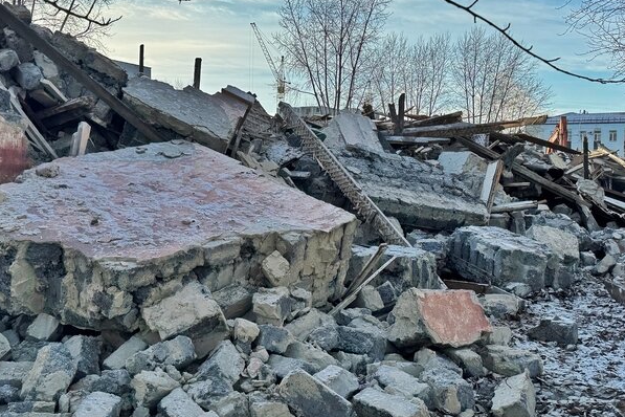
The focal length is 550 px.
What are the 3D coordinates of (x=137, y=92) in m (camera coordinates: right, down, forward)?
(-1.98, -1.31, 6.32)

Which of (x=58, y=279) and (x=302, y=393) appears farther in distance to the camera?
(x=58, y=279)

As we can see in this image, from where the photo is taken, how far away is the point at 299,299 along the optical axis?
11.9ft

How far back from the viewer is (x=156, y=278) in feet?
10.1

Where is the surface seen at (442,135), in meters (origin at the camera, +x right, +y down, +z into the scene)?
(2.42, -1.36, 10.08)

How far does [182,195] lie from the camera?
167 inches

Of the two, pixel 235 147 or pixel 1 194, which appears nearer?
pixel 1 194

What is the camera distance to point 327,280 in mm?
4078

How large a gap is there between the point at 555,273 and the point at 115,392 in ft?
15.4

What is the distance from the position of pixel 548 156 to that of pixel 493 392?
38.0 ft

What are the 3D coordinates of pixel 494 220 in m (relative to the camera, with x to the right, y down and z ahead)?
(2.61, 0.17, 7.71)

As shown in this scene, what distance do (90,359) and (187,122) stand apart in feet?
12.4

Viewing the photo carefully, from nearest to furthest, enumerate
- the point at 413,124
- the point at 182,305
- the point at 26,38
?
the point at 182,305 < the point at 26,38 < the point at 413,124

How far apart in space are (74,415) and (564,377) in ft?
8.93

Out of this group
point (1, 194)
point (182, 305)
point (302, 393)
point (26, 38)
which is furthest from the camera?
point (26, 38)

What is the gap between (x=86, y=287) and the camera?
118 inches

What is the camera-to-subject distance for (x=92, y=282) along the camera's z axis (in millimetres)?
2977

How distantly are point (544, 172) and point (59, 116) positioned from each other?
8663 mm

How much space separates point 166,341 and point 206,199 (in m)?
1.52

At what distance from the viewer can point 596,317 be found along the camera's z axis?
469cm

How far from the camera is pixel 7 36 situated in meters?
6.59

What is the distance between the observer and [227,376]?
2.69m
